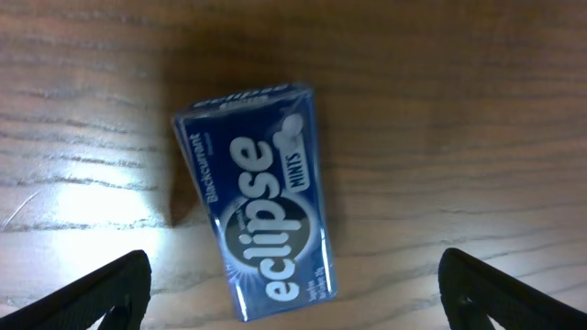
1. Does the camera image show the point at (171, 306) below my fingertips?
Yes
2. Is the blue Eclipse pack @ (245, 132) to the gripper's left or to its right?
Left
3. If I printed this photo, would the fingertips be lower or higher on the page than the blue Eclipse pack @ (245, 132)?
Lower
